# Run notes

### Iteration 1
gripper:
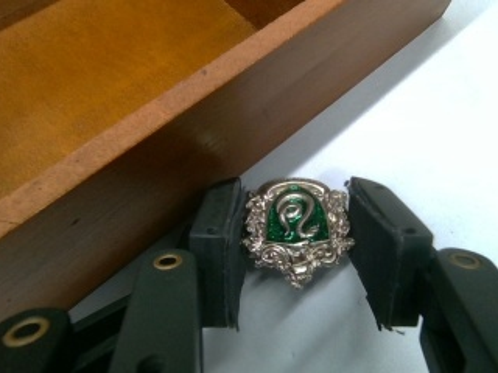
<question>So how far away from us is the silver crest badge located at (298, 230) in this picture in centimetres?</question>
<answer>Its depth is about 8.5 cm.</answer>
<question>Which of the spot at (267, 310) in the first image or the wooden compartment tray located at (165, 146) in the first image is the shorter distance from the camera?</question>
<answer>It looks like the wooden compartment tray located at (165, 146) in the first image is nearer.</answer>
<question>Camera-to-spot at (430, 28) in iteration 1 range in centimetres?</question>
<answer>14.3 cm, roughly.</answer>

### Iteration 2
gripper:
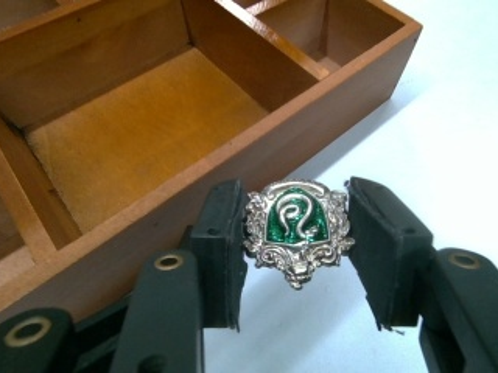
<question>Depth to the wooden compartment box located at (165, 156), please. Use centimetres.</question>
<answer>18.7 cm or so.</answer>
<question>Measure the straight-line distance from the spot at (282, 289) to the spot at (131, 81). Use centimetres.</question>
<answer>Straight line: 15.9 cm.</answer>
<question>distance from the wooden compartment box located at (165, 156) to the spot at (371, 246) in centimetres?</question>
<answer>I get 13.5 cm.</answer>
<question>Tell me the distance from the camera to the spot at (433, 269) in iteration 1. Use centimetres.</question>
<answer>Around 6.5 cm.</answer>
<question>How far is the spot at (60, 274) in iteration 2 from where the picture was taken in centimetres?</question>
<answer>Looks like 10.9 cm.</answer>
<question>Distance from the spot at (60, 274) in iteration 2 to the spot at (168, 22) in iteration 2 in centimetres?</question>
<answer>Roughly 16.8 cm in a straight line.</answer>
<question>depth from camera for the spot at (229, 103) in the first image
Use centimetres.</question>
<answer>Somewhere near 7.8 cm.</answer>
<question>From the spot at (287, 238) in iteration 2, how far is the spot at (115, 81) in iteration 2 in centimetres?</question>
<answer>Estimated: 18.0 cm.</answer>
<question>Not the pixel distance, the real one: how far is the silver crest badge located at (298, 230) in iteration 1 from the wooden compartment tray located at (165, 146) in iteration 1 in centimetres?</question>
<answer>Close to 3.8 cm.</answer>
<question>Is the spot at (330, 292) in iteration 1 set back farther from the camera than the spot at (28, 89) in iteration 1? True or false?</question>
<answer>False.</answer>
